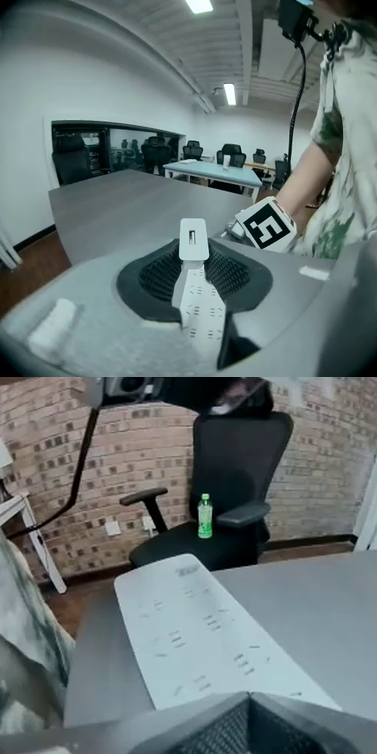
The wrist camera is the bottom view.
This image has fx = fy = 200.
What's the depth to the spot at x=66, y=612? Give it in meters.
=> 1.310
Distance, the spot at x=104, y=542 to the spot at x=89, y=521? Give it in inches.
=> 6.6
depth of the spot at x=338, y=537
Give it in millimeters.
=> 1598
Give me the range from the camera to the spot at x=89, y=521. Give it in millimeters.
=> 1293
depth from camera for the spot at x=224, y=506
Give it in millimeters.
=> 905
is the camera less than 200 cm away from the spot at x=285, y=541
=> Yes.
